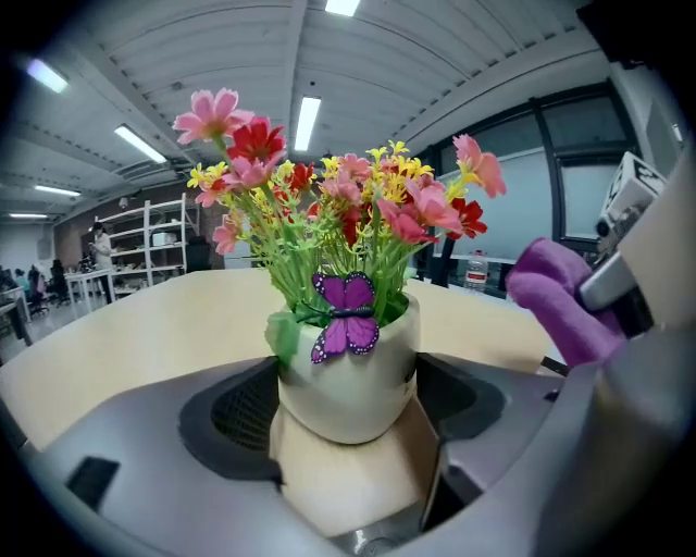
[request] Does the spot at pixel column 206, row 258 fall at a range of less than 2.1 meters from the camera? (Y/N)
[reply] N
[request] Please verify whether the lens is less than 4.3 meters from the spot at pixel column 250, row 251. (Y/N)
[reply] Y
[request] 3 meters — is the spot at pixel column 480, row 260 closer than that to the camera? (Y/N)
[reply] Y
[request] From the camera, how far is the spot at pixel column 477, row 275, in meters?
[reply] 1.70 meters
